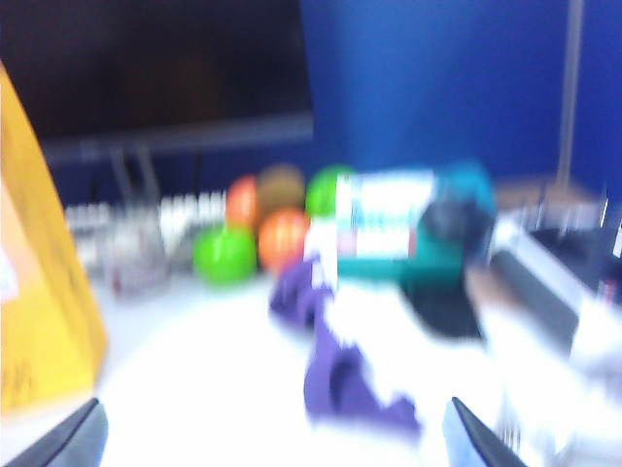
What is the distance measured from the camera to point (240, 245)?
53.2 cm

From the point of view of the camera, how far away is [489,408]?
0.286 meters

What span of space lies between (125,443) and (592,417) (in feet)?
1.068

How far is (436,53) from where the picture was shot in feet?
2.133

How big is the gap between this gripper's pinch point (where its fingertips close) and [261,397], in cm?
29.0

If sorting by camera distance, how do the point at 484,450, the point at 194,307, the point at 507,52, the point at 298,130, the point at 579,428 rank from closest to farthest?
the point at 484,450
the point at 579,428
the point at 194,307
the point at 298,130
the point at 507,52

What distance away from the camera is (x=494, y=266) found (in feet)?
1.249

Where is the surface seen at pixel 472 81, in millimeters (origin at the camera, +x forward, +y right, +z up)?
(662, 233, 225)

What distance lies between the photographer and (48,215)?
38.4 centimetres

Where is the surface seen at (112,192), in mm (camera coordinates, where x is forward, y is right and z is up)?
(780, -359, 70)

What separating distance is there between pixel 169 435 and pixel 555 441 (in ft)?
0.879

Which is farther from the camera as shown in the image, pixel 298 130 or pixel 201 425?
pixel 298 130

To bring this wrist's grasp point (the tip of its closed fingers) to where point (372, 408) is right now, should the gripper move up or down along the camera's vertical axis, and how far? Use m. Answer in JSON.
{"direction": "down", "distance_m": 0.083}

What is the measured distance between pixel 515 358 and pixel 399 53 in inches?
19.32

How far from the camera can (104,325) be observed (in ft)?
1.524

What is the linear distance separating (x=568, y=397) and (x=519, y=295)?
0.288ft

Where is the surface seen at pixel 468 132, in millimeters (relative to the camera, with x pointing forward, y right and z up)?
(693, 238, 155)

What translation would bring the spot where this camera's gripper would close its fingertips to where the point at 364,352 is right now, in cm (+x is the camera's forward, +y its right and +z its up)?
(23.0, 4.5, -5.2)

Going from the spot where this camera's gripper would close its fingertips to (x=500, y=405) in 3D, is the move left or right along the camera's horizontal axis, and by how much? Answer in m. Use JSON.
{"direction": "right", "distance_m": 0.129}

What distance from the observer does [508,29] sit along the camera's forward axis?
63.2cm

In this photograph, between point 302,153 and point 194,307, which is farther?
point 302,153

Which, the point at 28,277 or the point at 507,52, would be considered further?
the point at 507,52

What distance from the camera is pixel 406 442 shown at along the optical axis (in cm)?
30.7

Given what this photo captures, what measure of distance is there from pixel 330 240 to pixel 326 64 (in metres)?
0.328

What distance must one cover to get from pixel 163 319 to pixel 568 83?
25.37 inches

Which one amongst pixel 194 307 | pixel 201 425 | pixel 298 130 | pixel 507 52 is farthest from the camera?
pixel 507 52

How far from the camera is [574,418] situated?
10.79 inches
